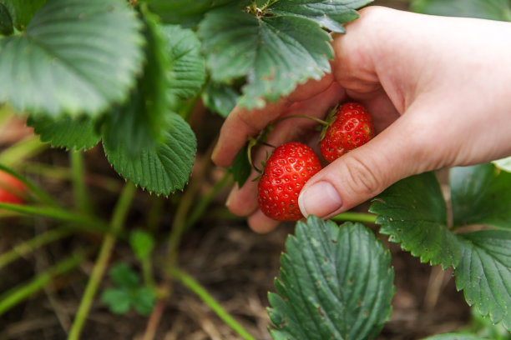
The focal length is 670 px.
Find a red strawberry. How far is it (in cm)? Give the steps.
Location: (285, 180)
Edge pixels: (270, 217), (301, 143)
Size in the image = √((301 - 270)² + (217 - 143)²) = 80 px
Real size ≈ 3.3 cm
Distance from the camera = focal length · real size / size in the image = 670 · 3.3 / 80 = 27.6 cm
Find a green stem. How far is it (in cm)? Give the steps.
Location: (79, 182)
Edge pixels: (74, 151), (84, 212)
Size in the image = √((84 - 74)² + (212 - 151)²) = 62 px
Real size ≈ 3.4 cm
Distance from the camera = focal length · real size / size in the image = 670 · 3.4 / 62 = 36.7 cm
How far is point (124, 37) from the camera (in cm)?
20.5
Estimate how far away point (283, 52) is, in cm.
23.5
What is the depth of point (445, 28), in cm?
25.3
